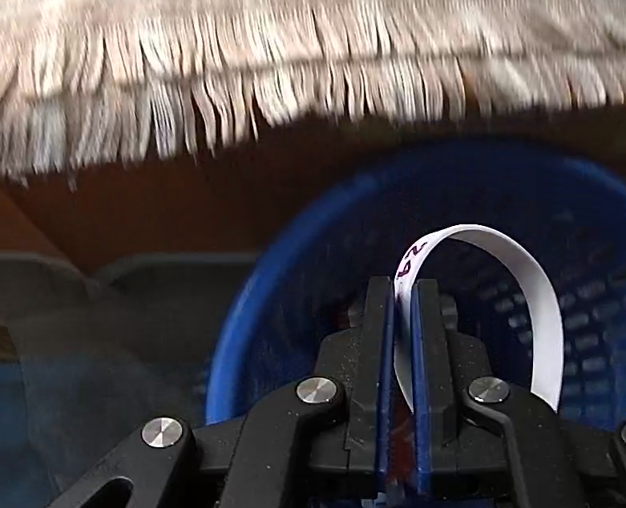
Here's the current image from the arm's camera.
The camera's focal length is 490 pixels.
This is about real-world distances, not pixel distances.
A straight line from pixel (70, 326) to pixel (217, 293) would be 14.1cm long.
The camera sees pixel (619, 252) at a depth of 23.3cm.
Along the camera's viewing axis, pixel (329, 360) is 9.2cm out.
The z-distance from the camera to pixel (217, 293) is 41.2cm.
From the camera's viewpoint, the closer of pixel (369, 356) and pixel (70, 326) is pixel (369, 356).
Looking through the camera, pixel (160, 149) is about 14.4cm away.
